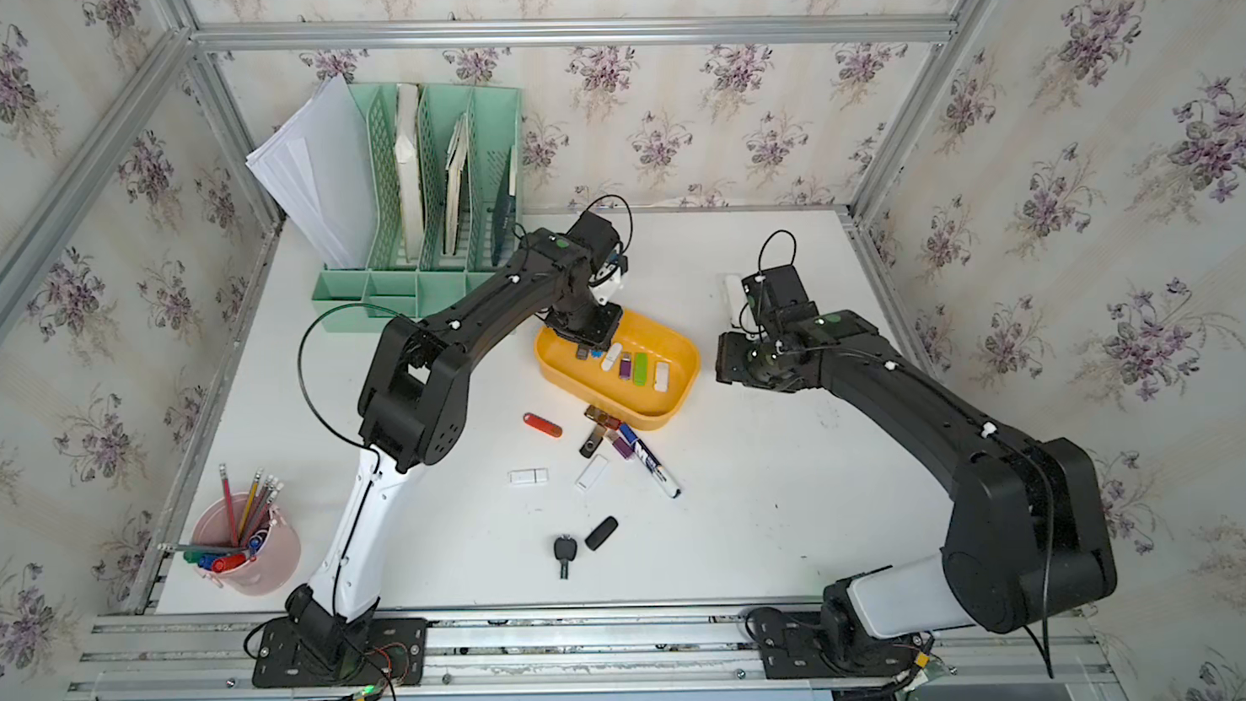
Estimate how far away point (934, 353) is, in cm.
107.0
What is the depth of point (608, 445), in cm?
91.9
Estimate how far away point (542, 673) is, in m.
0.737
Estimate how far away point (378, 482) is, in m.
0.607
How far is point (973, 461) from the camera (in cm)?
45.8
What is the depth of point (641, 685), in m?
0.727
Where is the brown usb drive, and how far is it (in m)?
(598, 415), 0.945 m
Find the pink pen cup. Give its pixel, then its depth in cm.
(251, 547), 71.5 cm
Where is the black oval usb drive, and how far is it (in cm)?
(602, 531), 84.1 cm
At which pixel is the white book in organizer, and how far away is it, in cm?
(412, 216), 104.4 cm
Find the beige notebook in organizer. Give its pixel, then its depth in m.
(457, 149), 1.027 m
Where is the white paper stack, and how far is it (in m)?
(316, 164), 0.965 m
